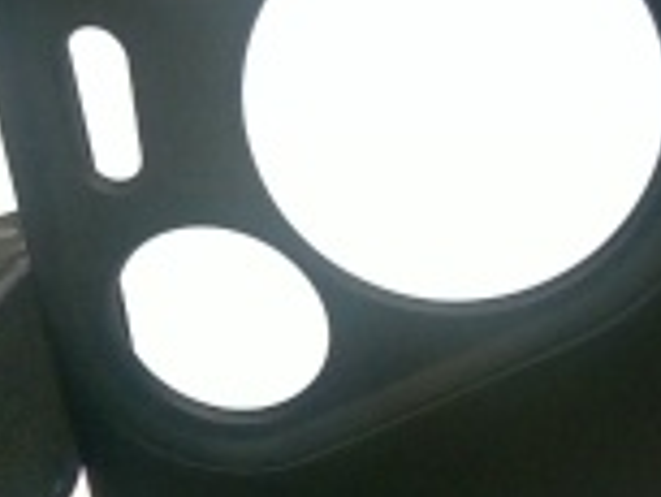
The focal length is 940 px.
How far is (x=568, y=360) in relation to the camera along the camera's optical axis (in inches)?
2.97

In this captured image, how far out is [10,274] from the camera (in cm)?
8.0

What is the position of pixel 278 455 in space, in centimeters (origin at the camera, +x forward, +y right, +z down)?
(8.3, -0.4, 1.8)

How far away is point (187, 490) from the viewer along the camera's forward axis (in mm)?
86

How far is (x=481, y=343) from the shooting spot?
0.076 meters

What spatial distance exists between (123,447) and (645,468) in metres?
0.046

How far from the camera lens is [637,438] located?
0.077 meters

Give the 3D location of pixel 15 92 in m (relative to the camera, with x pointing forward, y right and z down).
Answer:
(0.073, -0.024, -0.012)

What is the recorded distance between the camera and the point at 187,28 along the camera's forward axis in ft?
0.230

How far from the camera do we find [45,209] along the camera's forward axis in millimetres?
77

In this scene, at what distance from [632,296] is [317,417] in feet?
0.093

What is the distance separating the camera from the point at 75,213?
3.04 inches

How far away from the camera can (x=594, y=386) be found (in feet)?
0.249

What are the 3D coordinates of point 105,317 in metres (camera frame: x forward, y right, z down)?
(0.081, -0.019, 0.006)
